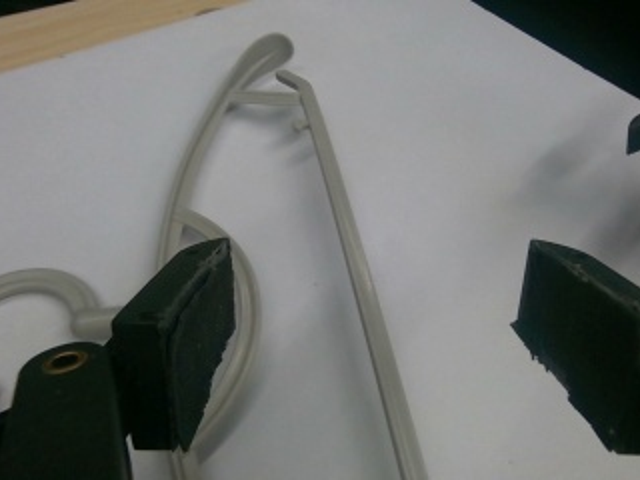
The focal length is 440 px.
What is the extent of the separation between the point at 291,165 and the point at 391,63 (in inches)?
6.40

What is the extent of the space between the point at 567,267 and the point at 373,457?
0.473 feet

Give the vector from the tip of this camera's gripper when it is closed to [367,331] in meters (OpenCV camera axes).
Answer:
(0.010, 0.039, 0.111)

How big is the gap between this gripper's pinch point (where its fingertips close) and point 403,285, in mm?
139

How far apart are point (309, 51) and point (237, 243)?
20.8 cm

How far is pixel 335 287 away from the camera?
239mm

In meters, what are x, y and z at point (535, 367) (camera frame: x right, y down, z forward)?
(0.117, 0.069, 0.230)

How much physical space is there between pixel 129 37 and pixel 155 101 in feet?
0.260

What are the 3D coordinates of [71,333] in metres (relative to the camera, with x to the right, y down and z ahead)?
(-0.113, 0.042, 0.201)

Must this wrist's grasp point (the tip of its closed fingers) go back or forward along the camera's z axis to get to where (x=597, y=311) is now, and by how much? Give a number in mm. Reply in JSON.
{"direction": "back", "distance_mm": 38}

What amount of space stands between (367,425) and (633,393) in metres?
0.148

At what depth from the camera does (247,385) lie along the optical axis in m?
0.201

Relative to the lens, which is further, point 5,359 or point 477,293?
point 477,293

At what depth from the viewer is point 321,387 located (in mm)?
206

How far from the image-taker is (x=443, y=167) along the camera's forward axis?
1.024 ft

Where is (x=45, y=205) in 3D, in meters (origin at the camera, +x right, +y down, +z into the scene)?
(-0.149, -0.019, 0.241)

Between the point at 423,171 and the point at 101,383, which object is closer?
the point at 101,383

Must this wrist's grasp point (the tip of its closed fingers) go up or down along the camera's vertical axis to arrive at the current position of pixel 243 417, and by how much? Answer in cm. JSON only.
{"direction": "down", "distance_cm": 7.1}

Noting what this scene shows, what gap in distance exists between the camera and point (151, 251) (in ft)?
0.770

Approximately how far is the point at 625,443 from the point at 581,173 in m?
0.320

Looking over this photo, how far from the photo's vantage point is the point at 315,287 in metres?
0.237

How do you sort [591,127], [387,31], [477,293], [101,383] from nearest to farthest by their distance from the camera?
1. [101,383]
2. [477,293]
3. [591,127]
4. [387,31]

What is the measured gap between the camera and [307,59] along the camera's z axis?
0.363 metres

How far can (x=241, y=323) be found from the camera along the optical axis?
0.218 m

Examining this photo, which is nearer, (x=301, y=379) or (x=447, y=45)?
(x=301, y=379)

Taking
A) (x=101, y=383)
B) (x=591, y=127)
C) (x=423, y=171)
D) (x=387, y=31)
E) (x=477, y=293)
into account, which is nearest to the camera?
(x=101, y=383)

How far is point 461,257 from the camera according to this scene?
0.874ft
